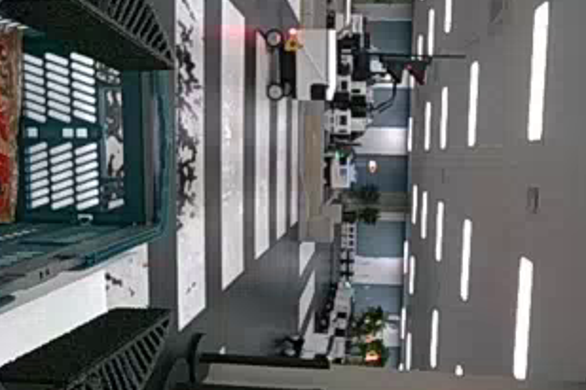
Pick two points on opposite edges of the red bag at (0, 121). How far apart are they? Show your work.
True span: about 16.9 cm
Edges: (0, 25), (0, 222)
Apparent span = 222 - 25 = 197 px
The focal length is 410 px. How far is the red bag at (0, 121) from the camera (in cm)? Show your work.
Distance from the camera = focal length * true span / apparent span = 410 * 16.9 / 197 = 35.2 cm
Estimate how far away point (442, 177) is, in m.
8.508
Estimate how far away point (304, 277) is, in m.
7.482
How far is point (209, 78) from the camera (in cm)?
282.0
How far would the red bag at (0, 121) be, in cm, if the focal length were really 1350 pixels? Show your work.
Distance from the camera = focal length * true span / apparent span = 1350 * 16.9 / 197 = 115.8 cm
